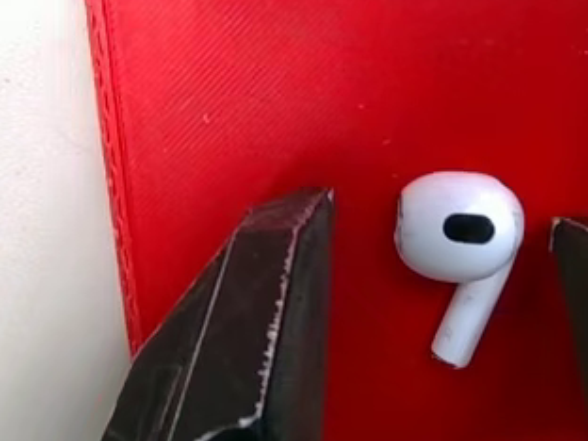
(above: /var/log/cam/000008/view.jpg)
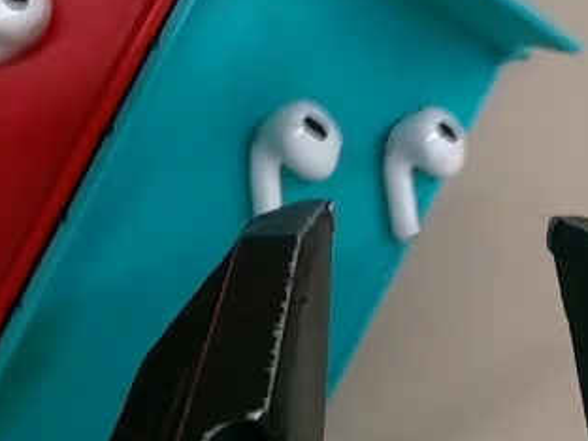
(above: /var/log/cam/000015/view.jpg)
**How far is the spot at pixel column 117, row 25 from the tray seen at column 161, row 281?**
~2.0 inches

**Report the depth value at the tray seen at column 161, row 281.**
~6.1 inches

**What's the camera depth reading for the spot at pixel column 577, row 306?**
~3.7 inches

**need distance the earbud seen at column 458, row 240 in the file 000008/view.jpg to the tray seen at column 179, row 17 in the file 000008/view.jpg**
~1.8 inches

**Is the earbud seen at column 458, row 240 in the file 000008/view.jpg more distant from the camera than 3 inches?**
yes

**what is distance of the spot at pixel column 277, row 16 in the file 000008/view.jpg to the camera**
~3.7 inches

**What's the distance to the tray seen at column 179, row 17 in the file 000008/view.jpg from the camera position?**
~3.7 inches

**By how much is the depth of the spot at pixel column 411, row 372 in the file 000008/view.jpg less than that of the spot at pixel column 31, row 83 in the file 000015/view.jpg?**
1.2 inches

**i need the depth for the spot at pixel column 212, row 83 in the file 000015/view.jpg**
~5.9 inches

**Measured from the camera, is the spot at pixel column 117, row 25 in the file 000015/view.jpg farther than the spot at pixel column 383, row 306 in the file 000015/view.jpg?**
no

